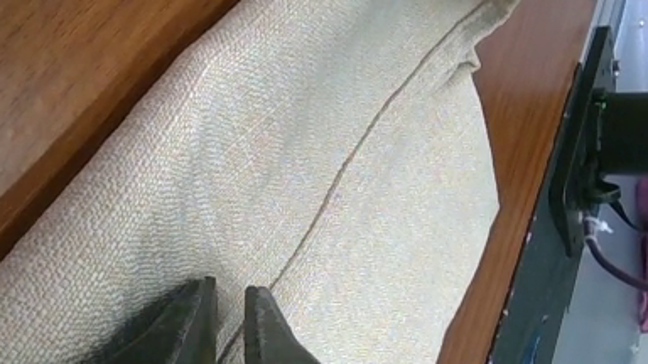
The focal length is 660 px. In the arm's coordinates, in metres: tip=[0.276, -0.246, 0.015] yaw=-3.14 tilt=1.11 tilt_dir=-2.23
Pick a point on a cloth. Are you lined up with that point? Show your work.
Cloth: pixel (304, 157)
Where the gripper would land if lowered straight down: (214, 295)
Error right in the image: about 0.033 m
Error up in the image: about 0.032 m
Image right, in the arm's axes = (cos(yaw), sin(yaw)) = (cos(-3.14), sin(-3.14)) = (-1.000, -0.002)
Image up, in the arm's axes = (-sin(yaw), cos(yaw)) = (0.002, -1.000)
Move = error right * image right + error up * image up = 0.033 * (-1.000, -0.002) + 0.032 * (0.002, -1.000) = (-0.033, -0.032) m
New position = tip + move = (0.276, -0.246) + (-0.033, -0.032) = (0.243, -0.278) m
Distance to move = sqrt((-0.033)^2 + (-0.032)^2) = 0.046 m
Lined up (within 0.02 m)? 0.046 >= 0.02, so no
